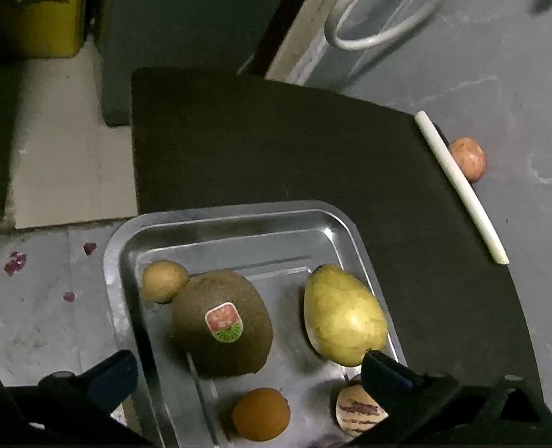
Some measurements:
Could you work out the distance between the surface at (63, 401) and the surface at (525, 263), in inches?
21.9 inches

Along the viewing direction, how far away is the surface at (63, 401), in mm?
70 millimeters

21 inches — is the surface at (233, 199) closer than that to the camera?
yes

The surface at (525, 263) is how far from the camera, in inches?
16.8 inches

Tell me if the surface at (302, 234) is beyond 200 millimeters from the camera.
yes

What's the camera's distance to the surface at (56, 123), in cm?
108.0 centimeters

